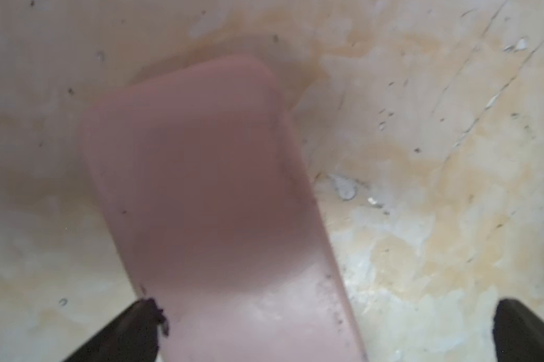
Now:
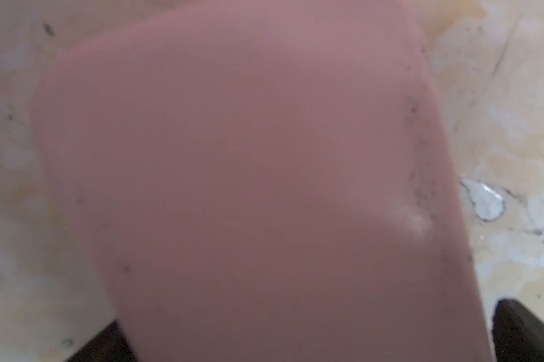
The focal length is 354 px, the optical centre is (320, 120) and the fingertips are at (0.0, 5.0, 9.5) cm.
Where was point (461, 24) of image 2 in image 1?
[317, 82]
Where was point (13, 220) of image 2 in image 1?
[34, 212]
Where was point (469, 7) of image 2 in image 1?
[320, 73]
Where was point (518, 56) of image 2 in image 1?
[352, 99]
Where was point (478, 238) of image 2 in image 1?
[342, 211]
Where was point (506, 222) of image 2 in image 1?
[358, 200]
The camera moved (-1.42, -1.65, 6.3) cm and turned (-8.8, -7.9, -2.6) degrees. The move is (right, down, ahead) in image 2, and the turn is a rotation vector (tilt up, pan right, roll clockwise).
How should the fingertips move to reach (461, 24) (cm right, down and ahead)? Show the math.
In image 1: (317, 82)
Lens distortion: small
Corrected for the turn = (317, 82) rotated by (8.8, 7.9, 2.6) degrees = (370, 26)
Parallax in x = 370 - 461 = -91 px
Pixels from centre = 370 - 320 = 50 px
Depth = (focal length * move right - pixels from centre * move ahead) / parallax = (354 * (-1.42) - 50 * 6.3) / (-91) = (-502.68 - 315) / (-91) = -817.68 / (-91) = 9.0 cm
Right of the camera = (x - centre x) * depth / focal length = (461 - 320) * 9.0 / 354 = 3.6 cm
Down from the camera = (y - centre y) * depth / focal length = (24 - 120) * 9.0 / 354 = -2.4 cm
From the fingertips = (right, down, depth) - fingertips = (3.6, -2.4, 9.0) - (0.0, 5.0, 9.5) = (3.6, -7.4, -0.5) cm
If I closed now, would that point be between the fingertips? no
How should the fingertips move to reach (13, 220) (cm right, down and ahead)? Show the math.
In image 1: (34, 212)
Lens distortion: small
Corrected for the turn = (34, 212) rotated by (8.8, 7.9, 2.6) degrees = (110, 140)
Parallax in x = 110 - 13 = 97 px
Pixels from centre = 110 - 320 = -210 px
Depth = (focal length * move right - pixels from centre * move ahead) / parallax = (354 * (-1.42) - (-210) * 6.3) / 97 = (-502.68 - (-1323)) / 97 = 820.32 / 97 = 8.5 cm
Right of the camera ~ -7.4 cm
Down from the camera ~ 2.2 cm
From the fingertips = (right, down, depth) - fingertips = (-7.4, 2.2, 8.5) - (0.0, 5.0, 9.5) = (-7.4, -2.8, -1.0) cm
If I closed now, would that point be between the fingertips? no
